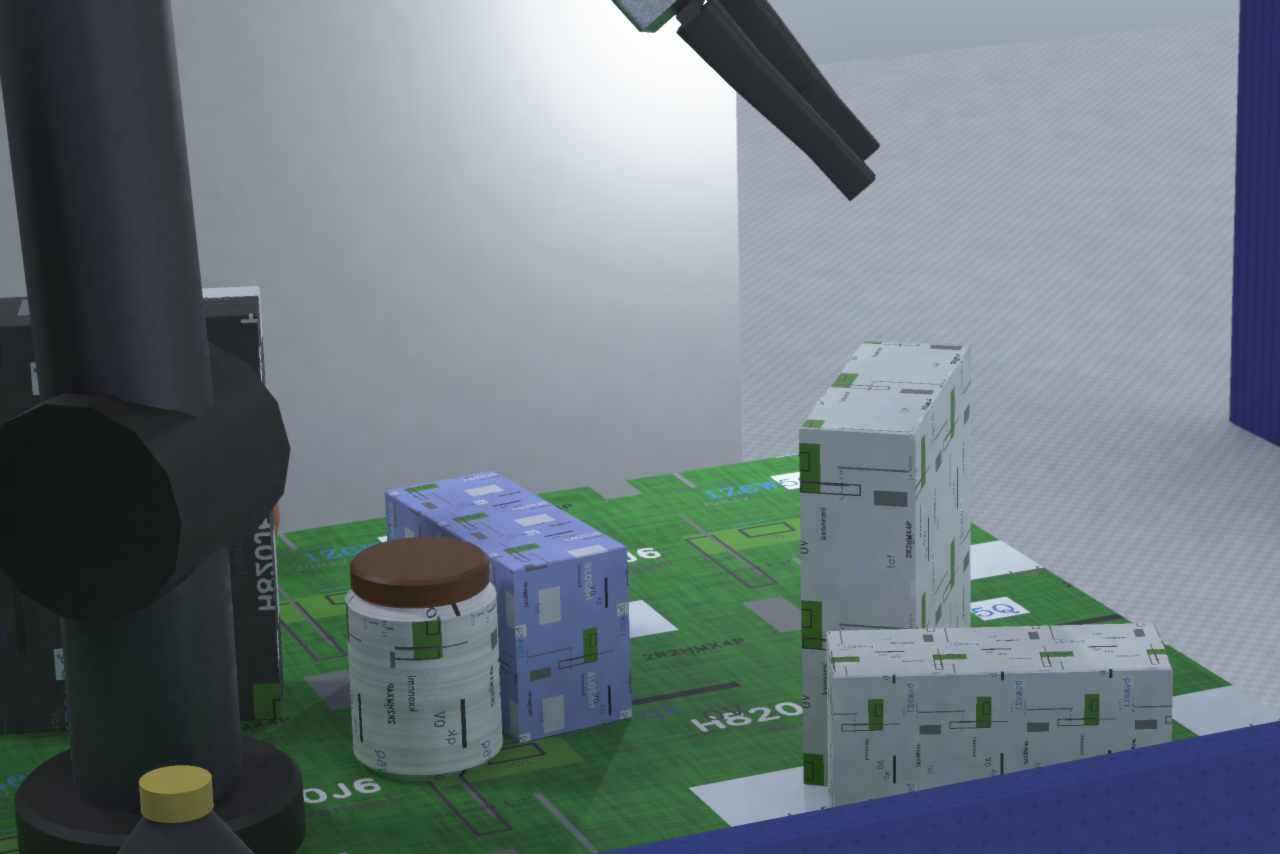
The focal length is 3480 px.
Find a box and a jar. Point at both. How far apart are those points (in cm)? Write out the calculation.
Box: at (537, 599), depth ~ 180.6 cm
Jar: at (423, 658), depth ~ 175.4 cm
Difference in the image plane ~ 6.2 cm
Depth difference = 180.6 - 175.4 = 5.2 cm
Total distance = sqrt(difference in the image plane**2 + depth difference**2) = sqrt(6.2**2 + 5.2**2) = 8.1 cm
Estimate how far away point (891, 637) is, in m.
1.682
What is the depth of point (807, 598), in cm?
173.2
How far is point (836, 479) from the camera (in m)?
1.709
